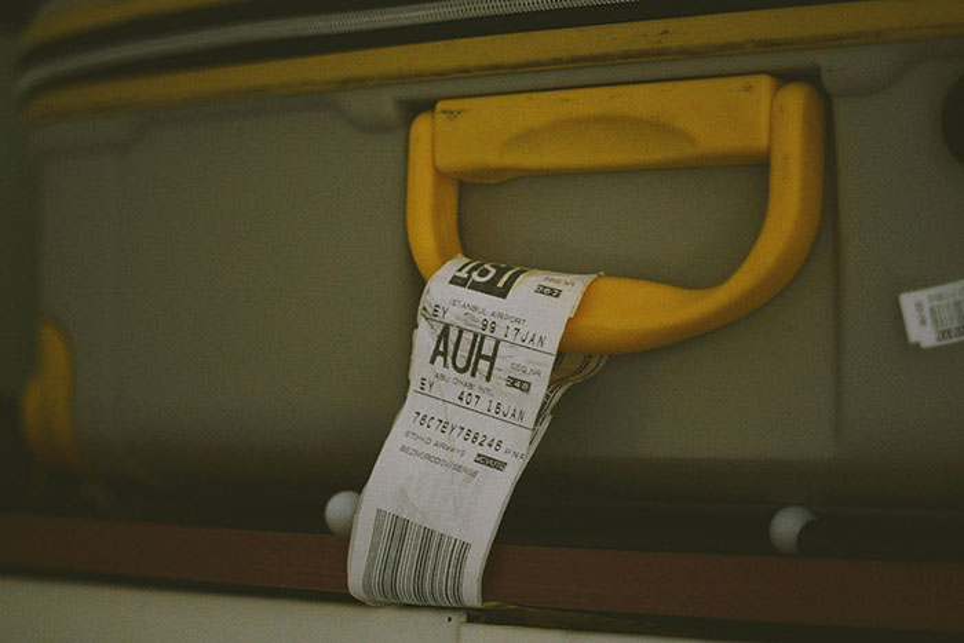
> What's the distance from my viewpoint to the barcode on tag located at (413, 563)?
About 61.0 cm.
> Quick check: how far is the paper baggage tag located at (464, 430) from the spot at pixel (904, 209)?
About 19.1 cm.
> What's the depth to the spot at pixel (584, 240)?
About 65.0 cm.
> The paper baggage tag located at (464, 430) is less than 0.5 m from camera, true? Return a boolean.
False
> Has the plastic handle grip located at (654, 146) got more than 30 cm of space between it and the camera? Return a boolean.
True
